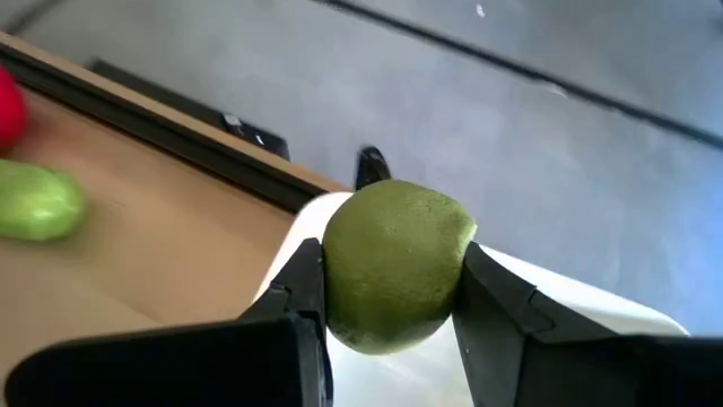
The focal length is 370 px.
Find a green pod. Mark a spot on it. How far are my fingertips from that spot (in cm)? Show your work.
Where the fingertips would meet: at (396, 266), depth: about 10.9 cm
Green pod: at (41, 193), depth: about 21.2 cm
Ahead = object depth - fingertip depth = 21.2 - 10.9 = 10.3 cm
Right of the fingertips: about -19.7 cm
Down from the fingertips: about -2.4 cm
Straight-line distance = sqrt(ahead^2 + right^2 + down^2) = sqrt(10.3^2 + (-19.7)^2 + (-2.4)^2) = 22.4 cm
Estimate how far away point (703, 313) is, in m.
1.137
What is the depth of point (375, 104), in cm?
138.0
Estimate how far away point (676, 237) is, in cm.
124.1
